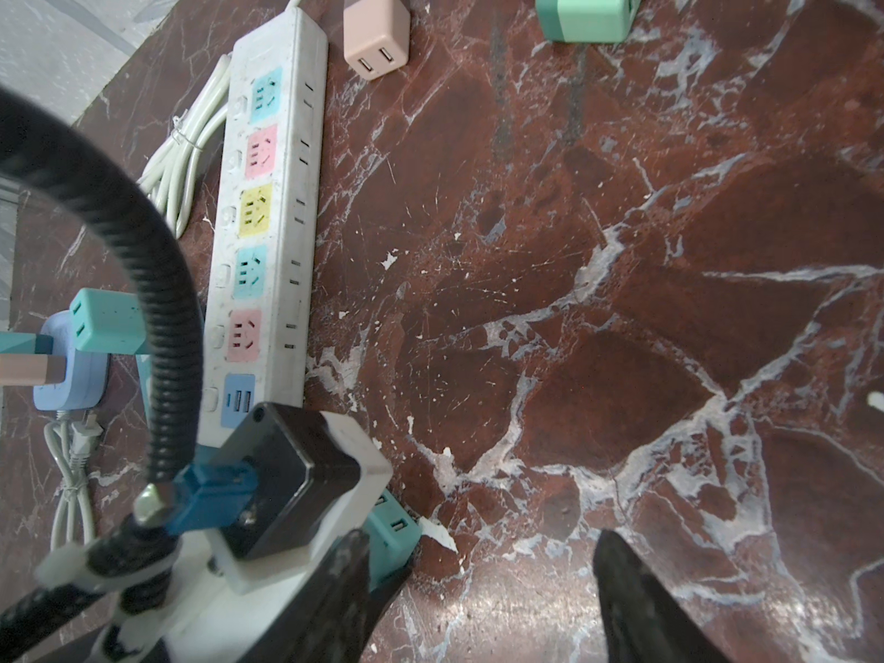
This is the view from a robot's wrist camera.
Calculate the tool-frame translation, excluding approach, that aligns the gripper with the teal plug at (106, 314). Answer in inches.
10.6 in left, 0.9 in down

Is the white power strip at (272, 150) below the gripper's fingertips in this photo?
No

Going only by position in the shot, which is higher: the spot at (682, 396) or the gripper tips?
The spot at (682, 396)

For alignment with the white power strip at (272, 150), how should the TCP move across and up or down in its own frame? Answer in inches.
5.6 in left, 3.0 in up

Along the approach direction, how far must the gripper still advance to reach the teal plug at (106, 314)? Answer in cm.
Around 19.3 cm

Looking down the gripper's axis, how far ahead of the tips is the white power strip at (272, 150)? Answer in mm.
Around 233 mm

